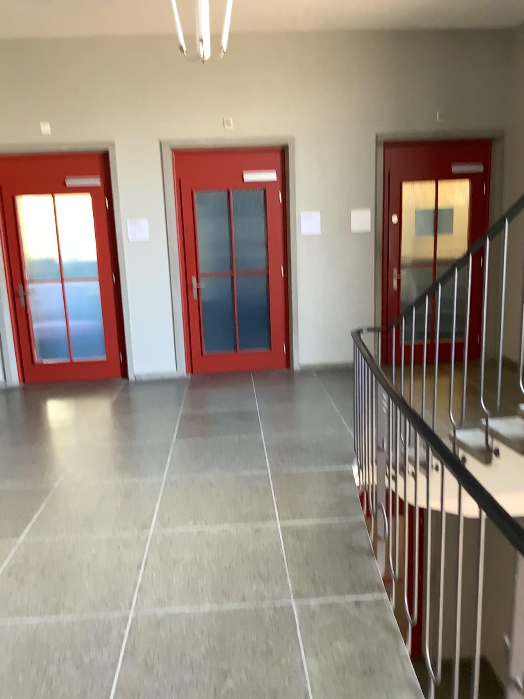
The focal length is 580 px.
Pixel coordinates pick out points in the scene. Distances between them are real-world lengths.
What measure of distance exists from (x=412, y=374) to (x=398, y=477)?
125 centimetres

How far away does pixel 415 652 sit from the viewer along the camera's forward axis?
6.99ft

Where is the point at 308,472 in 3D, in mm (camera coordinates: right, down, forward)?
(314, 861, 3834)

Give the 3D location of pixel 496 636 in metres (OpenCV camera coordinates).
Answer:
(0.58, 0.73, 1.43)

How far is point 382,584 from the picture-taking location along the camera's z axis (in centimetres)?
251

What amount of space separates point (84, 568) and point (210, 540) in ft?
2.05

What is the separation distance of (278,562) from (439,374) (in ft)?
4.29

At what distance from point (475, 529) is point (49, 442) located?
145 inches

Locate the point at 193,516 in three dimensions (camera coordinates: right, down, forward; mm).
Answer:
(-377, 979, 3268)

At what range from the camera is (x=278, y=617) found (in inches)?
94.3

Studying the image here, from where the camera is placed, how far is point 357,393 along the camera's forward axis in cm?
367

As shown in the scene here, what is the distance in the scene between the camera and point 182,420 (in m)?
4.93

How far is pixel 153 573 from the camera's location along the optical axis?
2.73 meters

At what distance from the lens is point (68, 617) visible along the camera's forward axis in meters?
2.44

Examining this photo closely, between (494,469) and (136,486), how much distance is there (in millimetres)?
2119

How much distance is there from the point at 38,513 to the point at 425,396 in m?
2.32

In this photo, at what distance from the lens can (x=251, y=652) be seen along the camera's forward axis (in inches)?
86.7

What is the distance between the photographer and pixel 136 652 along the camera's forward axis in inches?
87.6
